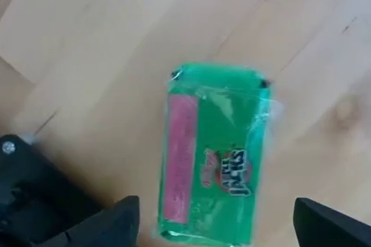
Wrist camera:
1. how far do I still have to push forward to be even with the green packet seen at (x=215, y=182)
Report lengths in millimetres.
11 mm.
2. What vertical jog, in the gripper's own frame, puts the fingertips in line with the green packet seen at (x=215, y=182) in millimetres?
Up: 6 mm.
